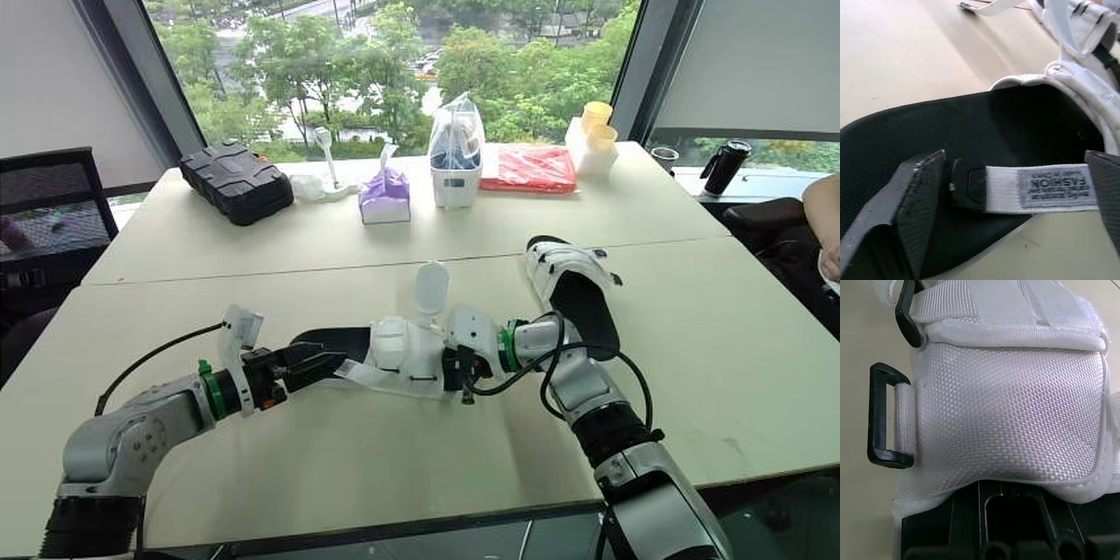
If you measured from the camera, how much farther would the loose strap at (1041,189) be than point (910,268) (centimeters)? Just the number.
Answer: 3.8
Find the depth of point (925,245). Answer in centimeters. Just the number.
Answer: 7.5
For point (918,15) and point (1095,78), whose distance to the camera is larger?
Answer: point (918,15)
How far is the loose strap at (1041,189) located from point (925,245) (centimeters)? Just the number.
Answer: 5.5
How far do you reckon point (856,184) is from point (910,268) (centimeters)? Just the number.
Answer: 4.0
